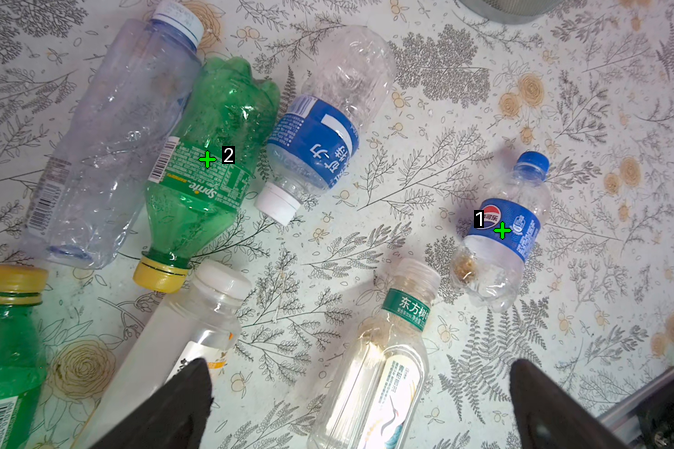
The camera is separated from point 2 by 20 centimeters.
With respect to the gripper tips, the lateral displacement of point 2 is 10 centimeters left.
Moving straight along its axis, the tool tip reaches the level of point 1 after 17 centimeters.
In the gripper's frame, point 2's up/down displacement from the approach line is 2 centimeters up.
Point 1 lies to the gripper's right.
